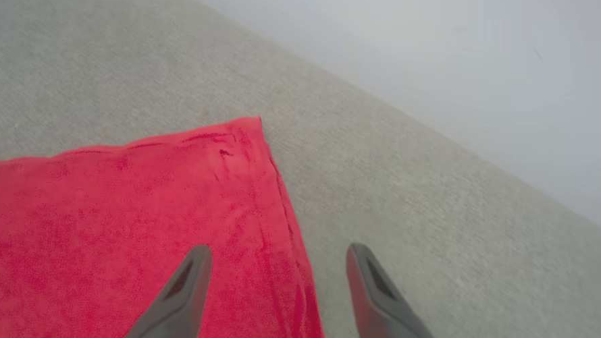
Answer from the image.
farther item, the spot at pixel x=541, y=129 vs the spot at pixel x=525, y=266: the spot at pixel x=541, y=129
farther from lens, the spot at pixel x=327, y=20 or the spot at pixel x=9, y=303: the spot at pixel x=327, y=20
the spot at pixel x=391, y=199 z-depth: 25.5 cm
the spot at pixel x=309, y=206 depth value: 23.7 cm
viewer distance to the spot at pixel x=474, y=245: 24.8 cm
